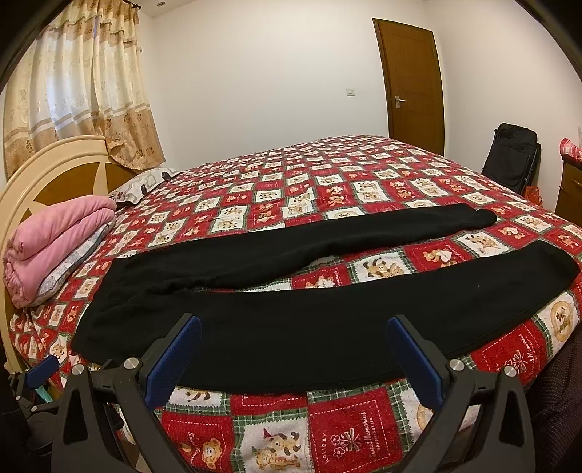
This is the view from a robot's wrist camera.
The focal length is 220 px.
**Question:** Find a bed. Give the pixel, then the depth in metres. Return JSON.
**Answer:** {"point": [327, 418], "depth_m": 0.17}

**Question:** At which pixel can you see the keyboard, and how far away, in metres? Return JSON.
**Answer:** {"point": null, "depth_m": null}

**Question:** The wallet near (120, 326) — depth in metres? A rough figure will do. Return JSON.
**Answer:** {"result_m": null}

